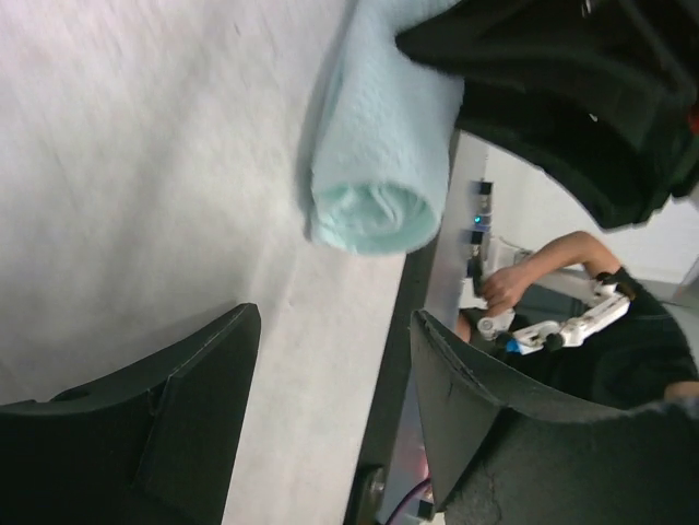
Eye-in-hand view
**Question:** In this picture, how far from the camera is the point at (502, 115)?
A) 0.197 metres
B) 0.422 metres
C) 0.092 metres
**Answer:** A)

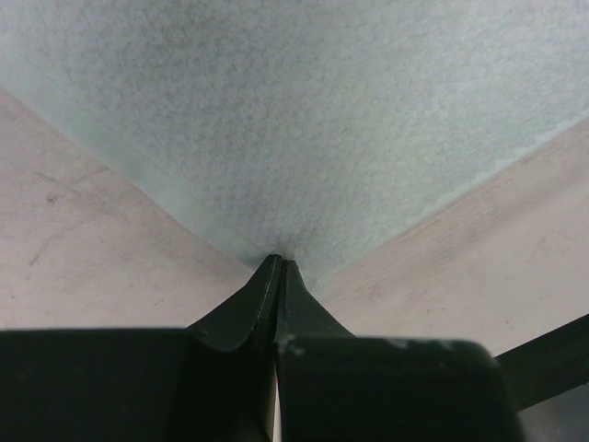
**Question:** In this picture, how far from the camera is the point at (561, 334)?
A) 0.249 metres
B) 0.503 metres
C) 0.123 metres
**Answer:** A)

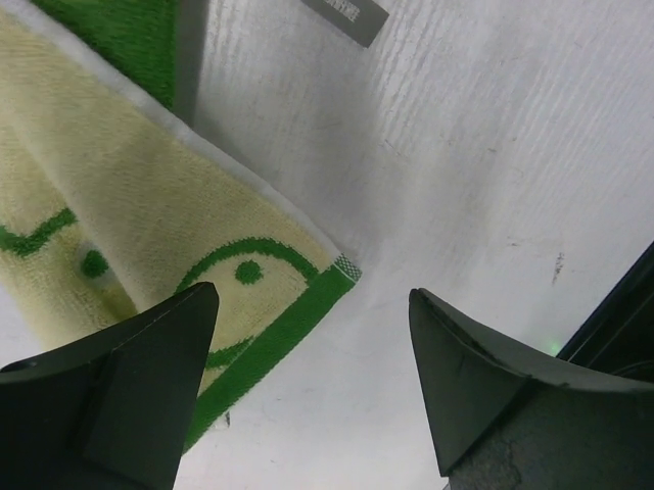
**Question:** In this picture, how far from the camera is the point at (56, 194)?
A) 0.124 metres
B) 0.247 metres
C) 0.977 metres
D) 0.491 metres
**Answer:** A)

